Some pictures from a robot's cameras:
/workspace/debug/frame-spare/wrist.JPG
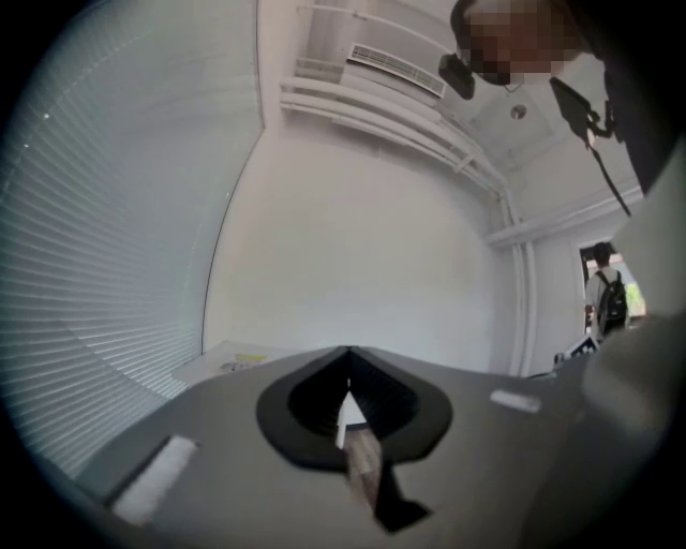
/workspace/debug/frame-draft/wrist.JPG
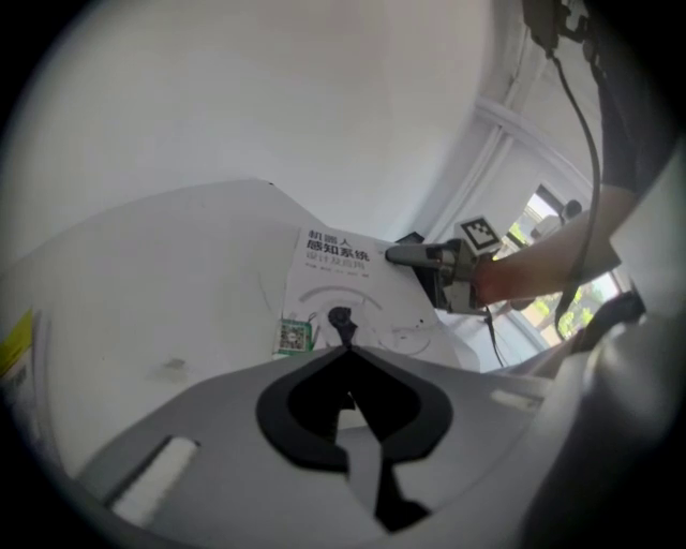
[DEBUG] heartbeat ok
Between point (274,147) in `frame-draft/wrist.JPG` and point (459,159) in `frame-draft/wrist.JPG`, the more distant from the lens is point (459,159) in `frame-draft/wrist.JPG`.
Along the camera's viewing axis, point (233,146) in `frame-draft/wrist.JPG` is 25.9 cm out.
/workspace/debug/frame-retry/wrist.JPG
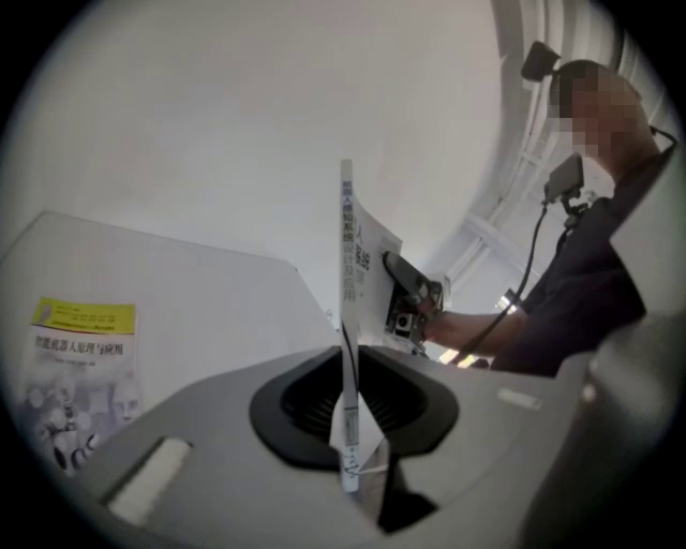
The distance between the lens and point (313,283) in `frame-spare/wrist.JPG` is 110.4 cm.
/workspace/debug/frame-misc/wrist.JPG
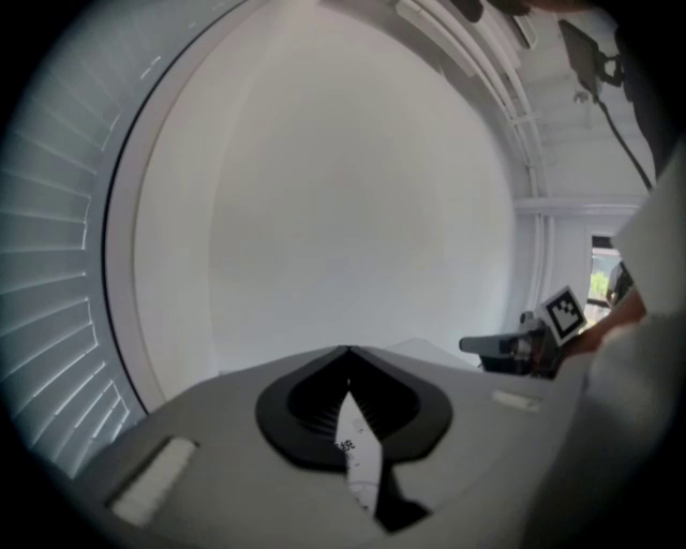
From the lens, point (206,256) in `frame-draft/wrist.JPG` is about 17.7 cm away.
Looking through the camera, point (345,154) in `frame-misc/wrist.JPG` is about 43.7 cm away.
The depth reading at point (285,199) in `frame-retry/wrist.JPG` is 40.8 cm.
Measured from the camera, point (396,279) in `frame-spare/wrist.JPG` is 125.1 cm away.
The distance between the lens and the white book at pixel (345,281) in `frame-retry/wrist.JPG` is 10.8 cm.
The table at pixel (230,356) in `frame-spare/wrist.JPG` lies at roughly 72.2 cm from the camera.
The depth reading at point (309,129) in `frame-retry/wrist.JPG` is 31.2 cm.
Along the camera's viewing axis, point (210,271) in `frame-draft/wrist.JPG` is 16.8 cm out.
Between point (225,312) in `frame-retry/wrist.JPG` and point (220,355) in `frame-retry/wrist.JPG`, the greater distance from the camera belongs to point (225,312) in `frame-retry/wrist.JPG`.
